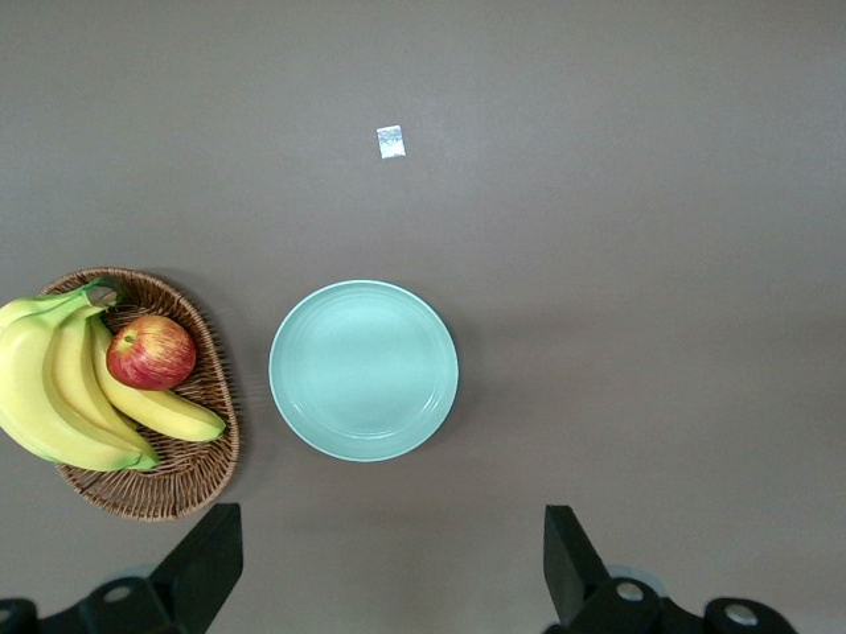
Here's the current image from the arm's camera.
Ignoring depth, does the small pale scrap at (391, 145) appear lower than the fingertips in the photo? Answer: No.
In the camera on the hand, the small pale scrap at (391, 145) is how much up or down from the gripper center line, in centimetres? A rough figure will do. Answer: Up: 21cm.
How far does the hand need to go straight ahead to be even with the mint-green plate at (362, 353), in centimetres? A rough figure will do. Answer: About 39cm.
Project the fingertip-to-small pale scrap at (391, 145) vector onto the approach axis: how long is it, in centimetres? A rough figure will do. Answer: About 38cm.
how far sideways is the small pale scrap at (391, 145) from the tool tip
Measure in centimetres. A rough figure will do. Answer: Left: 3cm.
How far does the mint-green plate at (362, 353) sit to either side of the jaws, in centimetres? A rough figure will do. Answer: Left: 6cm.
